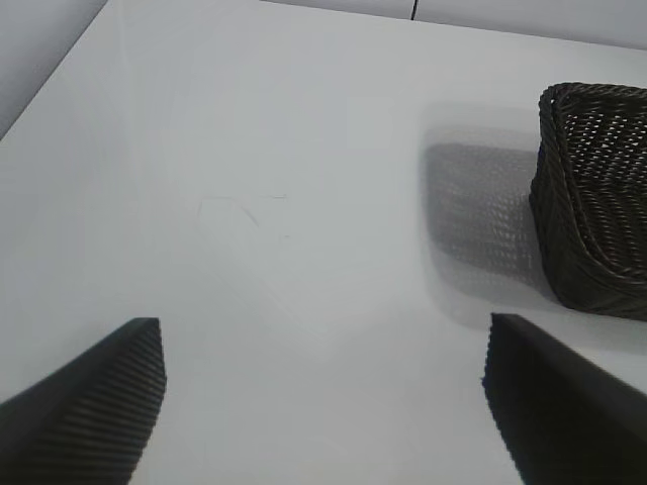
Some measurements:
Point (456, 354) vs point (472, 209), which is nearer the lens? point (456, 354)
How far is the basket @ (596, 193) from me, looking through this camera? (in meters) 0.488
I need to know if point (536, 248) is closer than 0.3m to the camera. No.
how far away is point (536, 248) from the basket @ (596, 193)
(in meters) 0.096
Depth estimate for point (125, 431), please. (in meters) 0.101
What's the range from the camera to point (229, 426)? (in meters) 0.334
